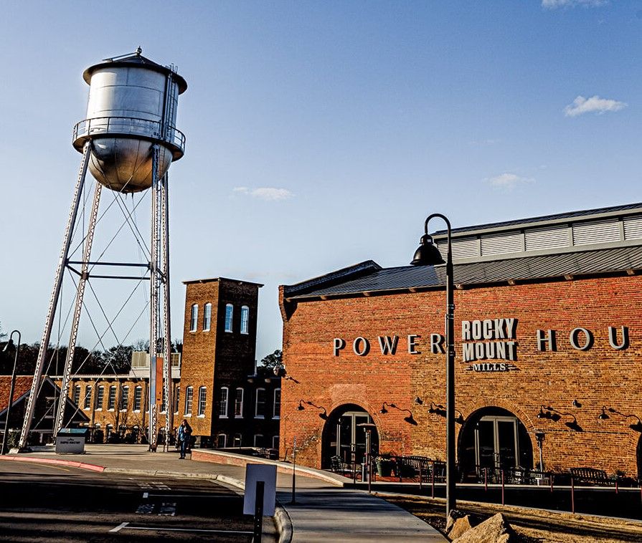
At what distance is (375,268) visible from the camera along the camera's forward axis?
35.5 metres

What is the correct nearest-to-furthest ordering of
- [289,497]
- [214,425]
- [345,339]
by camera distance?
[289,497]
[345,339]
[214,425]

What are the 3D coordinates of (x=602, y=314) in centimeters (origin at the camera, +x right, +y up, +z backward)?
(980, -149, -2308)

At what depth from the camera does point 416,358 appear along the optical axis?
2652 cm

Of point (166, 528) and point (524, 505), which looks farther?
point (524, 505)

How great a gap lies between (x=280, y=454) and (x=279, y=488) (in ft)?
32.7

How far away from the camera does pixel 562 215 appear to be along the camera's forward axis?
2938 cm

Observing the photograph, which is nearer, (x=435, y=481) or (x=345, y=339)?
(x=435, y=481)

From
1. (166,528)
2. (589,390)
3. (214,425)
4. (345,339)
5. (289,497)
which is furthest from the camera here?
(214,425)

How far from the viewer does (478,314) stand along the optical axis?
2564cm

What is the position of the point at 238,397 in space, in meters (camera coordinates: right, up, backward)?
(-5.28, -8.05, -42.34)

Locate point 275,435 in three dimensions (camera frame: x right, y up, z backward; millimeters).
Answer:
(-3095, -11098, -44625)

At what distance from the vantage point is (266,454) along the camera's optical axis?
1229 inches

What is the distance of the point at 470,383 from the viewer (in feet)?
82.6

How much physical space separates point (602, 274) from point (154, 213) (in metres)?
21.3

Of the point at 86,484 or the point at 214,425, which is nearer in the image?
the point at 86,484

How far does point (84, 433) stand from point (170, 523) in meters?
19.7

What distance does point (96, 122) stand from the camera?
33.5 m

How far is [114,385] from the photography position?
54.7 m

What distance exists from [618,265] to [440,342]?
7.11 metres

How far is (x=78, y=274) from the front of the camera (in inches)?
1329

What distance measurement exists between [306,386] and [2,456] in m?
14.8

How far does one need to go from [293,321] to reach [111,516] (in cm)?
1595
